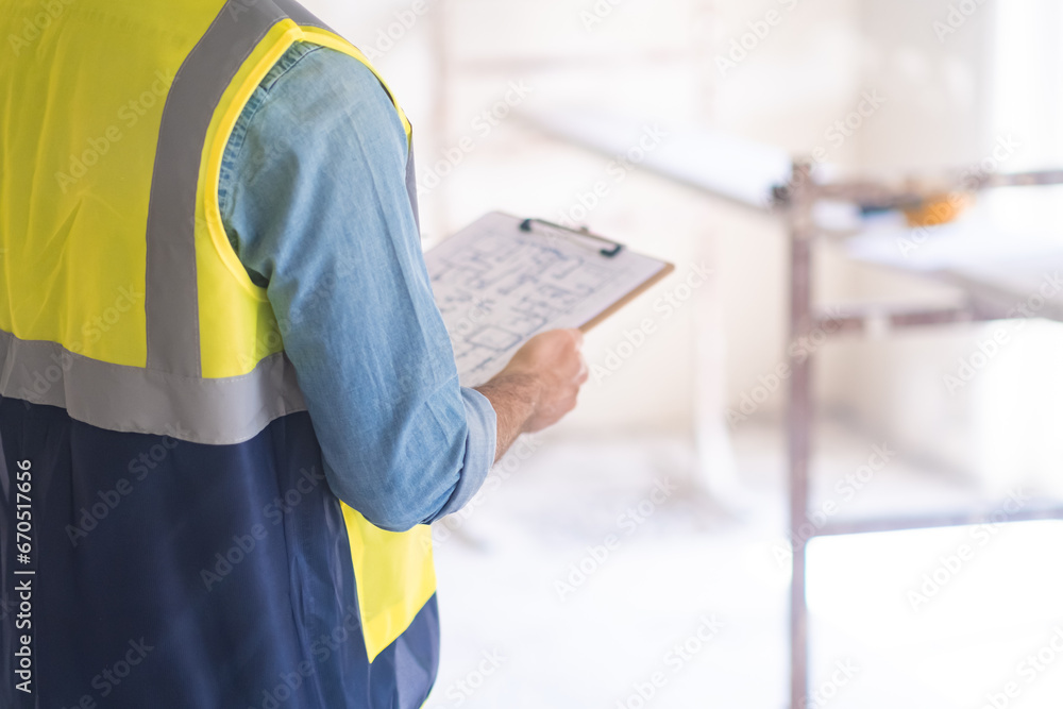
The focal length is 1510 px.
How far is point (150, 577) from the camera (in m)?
1.11
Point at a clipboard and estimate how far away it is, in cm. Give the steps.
Pixel: (527, 286)
Edges: (436, 303), (672, 265)
Span in pixels = sqrt((672 - 436)**2 + (303 - 265)**2) = 239 px
Real span ~ 21.9 cm
Distance = focal length * real span / span in pixels = 1510 * 21.9 / 239 = 138.4 cm
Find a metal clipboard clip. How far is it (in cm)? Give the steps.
Pixel: (577, 232)
Edges: (522, 221), (622, 250)
Span in pixels = sqrt((622 - 522)**2 + (250 - 221)**2) = 104 px
Real span ~ 9.6 cm
Distance = focal length * real span / span in pixels = 1510 * 9.6 / 104 = 139.4 cm
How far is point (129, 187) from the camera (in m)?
1.03
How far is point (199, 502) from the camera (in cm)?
109.2
